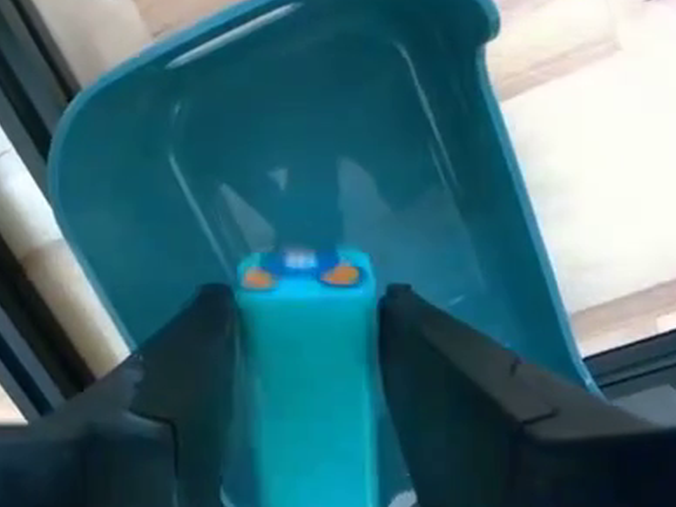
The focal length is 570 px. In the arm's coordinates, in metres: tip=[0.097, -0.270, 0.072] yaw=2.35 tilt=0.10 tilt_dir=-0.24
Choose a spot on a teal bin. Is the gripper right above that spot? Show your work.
Teal bin: at (295, 128)
Where the gripper would land: (308, 307)
Offset right in the image ≈ -0.004 m
Offset up in the image ≈ 0.014 m
Image right, in the arm's axes = (cos(yaw), sin(yaw)) = (cos(2.35), sin(2.35)) = (-0.703, 0.711)
Image up, in the arm's axes = (-sin(yaw), cos(yaw)) = (-0.711, -0.703)
Move = offset right * image right + offset up * image up = -0.004 * (-0.703, 0.711) + 0.014 * (-0.711, -0.703) = (-0.007, -0.013) m
New position = tip + move = (0.097, -0.270) + (-0.007, -0.013) = (0.090, -0.283) m
Length of the move = sqrt((-0.007)^2 + (-0.013)^2) = 0.015 m
Lined up (within 0.02 m)? 0.015 < 0.02, so yes
